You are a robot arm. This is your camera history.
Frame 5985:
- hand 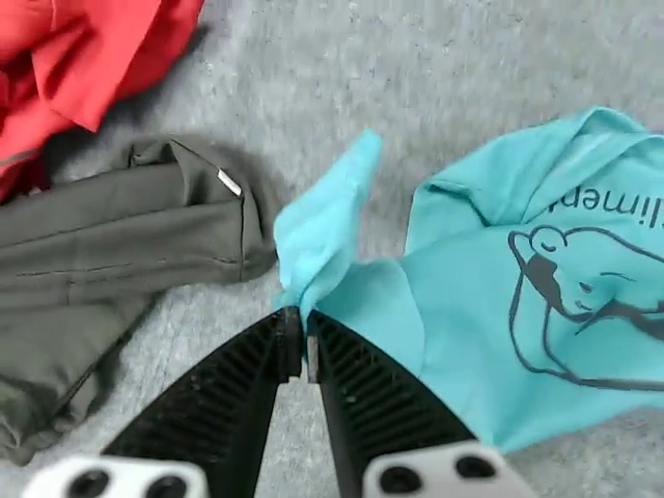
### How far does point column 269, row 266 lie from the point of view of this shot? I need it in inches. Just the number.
10.8

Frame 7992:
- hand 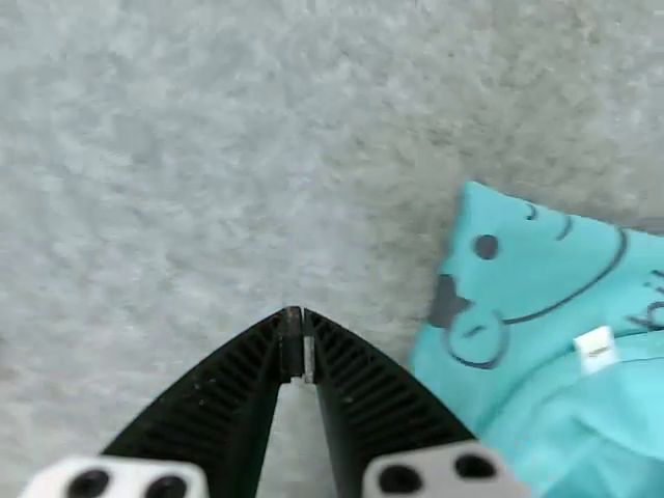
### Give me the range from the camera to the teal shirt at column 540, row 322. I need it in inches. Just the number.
7.4

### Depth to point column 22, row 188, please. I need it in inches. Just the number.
6.9

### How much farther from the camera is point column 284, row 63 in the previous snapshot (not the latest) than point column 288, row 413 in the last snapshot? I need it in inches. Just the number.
3.1

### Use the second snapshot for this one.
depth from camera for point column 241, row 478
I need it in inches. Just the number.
3.3

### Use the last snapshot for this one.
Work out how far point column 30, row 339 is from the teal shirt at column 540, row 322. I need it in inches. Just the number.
7.8

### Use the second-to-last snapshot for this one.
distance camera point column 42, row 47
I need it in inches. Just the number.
8.7

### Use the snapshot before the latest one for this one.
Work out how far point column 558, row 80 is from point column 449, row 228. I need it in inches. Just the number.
4.9

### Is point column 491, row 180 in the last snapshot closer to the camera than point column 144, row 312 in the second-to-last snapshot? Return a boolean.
true

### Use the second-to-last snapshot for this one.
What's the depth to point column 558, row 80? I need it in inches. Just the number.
11.0

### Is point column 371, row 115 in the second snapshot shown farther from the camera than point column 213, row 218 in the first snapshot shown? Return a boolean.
false

